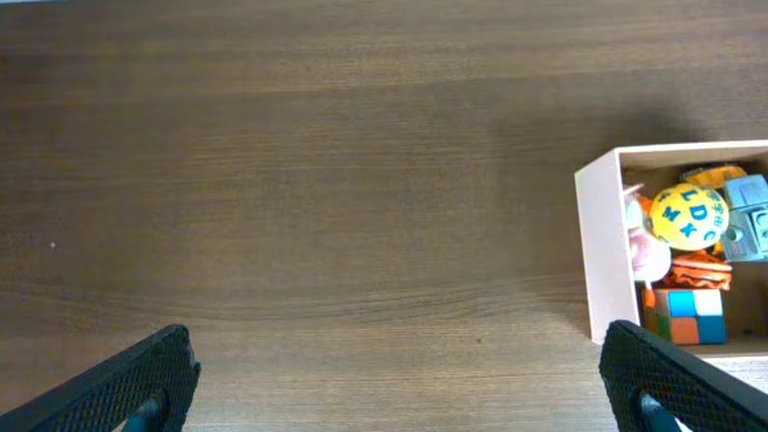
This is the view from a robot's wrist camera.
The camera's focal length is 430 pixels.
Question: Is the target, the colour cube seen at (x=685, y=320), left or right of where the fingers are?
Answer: Right

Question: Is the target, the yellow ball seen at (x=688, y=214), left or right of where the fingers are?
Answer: Right

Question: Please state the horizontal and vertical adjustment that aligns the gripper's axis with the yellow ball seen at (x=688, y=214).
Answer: Right 26.3 cm; down 11.9 cm

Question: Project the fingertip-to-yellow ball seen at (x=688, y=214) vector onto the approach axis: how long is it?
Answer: 27.8 cm

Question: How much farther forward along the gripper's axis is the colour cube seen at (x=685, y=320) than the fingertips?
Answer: 24.2 cm

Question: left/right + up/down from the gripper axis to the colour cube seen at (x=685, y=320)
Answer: Right 26.8 cm; down 21.4 cm

